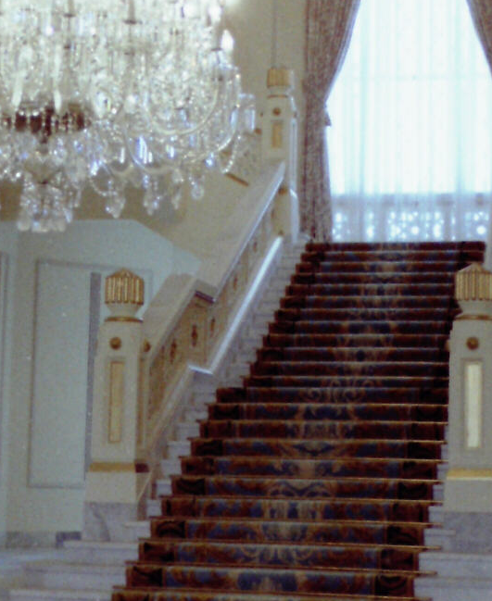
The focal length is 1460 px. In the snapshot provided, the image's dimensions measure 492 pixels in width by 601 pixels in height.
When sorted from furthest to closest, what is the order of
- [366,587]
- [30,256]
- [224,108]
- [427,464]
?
[30,256]
[427,464]
[366,587]
[224,108]

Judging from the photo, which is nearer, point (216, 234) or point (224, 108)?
point (224, 108)

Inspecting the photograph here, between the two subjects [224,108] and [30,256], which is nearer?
[224,108]

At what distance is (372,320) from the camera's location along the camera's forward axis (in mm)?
11454

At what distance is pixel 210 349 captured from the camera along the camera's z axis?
10454mm

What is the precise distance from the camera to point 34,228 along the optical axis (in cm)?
626

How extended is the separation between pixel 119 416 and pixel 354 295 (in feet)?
12.1

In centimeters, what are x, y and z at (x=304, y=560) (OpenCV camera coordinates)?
(31, 139, 788)

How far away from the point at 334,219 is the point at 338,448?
5.03 m

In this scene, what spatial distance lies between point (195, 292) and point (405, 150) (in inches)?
184

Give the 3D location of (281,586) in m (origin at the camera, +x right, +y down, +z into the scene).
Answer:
(0.18, 1.47, 7.59)

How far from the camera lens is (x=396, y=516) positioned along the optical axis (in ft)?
27.7

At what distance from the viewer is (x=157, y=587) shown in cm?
785

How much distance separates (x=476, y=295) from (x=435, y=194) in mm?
5271

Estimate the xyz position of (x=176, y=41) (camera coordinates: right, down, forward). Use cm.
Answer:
(-29, -108, 602)

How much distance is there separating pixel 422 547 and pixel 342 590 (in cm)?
75

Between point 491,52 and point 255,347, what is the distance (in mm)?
4175

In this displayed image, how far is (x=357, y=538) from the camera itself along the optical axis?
8.17 m

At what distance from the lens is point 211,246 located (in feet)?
42.0

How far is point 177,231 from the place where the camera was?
44.0 feet

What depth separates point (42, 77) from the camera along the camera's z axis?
5744mm

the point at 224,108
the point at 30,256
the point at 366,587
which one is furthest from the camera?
the point at 30,256

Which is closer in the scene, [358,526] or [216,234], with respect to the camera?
[358,526]
